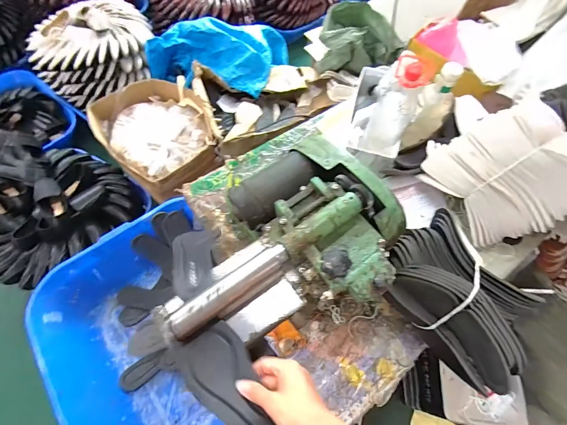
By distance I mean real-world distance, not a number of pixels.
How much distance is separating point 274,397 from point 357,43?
3.840 ft

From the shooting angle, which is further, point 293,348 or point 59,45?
point 59,45

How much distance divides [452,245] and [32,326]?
3.024ft

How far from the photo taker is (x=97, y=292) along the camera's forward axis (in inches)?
33.40

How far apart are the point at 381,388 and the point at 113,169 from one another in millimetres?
1326

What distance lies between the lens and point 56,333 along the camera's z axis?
754 millimetres

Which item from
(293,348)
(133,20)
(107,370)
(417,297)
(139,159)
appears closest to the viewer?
(417,297)

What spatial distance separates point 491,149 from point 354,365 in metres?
0.510

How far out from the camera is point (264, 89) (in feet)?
4.380

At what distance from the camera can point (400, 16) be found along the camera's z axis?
1.046m

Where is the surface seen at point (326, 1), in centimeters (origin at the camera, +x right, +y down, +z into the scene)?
(24.7, -121.1, 177.8)

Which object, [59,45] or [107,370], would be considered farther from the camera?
[59,45]

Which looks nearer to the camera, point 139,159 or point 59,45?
point 139,159

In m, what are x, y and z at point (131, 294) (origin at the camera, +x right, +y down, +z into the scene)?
(-0.447, 0.240, 0.913)

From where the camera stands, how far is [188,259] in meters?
0.493

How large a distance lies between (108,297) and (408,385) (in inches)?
41.11

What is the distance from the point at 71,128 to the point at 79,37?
0.398 m

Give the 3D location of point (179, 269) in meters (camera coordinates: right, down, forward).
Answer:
(-0.160, 0.088, 0.478)

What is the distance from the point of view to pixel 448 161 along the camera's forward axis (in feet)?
2.279

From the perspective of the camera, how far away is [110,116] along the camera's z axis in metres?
1.213

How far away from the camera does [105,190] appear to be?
3.949ft

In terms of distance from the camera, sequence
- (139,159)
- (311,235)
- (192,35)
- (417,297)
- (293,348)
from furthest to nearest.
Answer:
1. (192,35)
2. (139,159)
3. (293,348)
4. (417,297)
5. (311,235)

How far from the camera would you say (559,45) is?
2.591 feet
